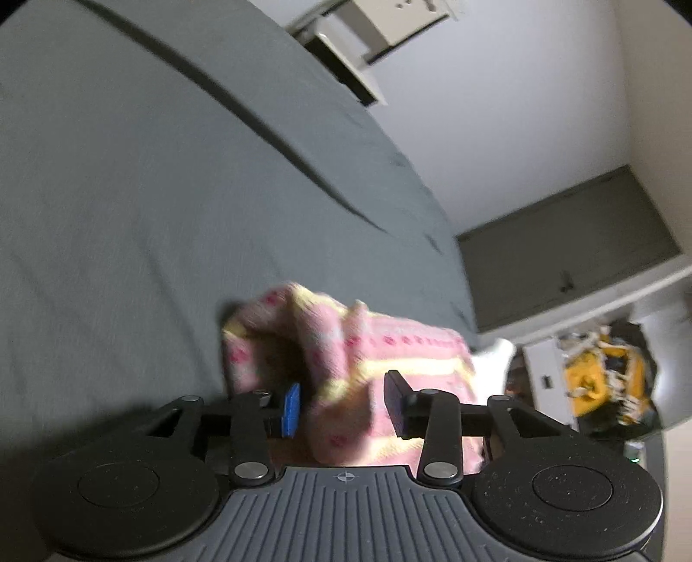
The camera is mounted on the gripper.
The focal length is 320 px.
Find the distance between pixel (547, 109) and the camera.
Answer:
1.56 metres
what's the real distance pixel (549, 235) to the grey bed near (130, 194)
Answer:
2.86 metres
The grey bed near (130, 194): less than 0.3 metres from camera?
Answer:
yes
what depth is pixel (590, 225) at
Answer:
2.10 metres
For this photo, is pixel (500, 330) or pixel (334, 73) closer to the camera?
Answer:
pixel (334, 73)
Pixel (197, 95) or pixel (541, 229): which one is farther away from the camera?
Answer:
pixel (541, 229)
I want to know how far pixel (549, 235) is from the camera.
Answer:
2.30 metres
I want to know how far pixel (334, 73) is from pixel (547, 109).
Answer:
1.53 metres
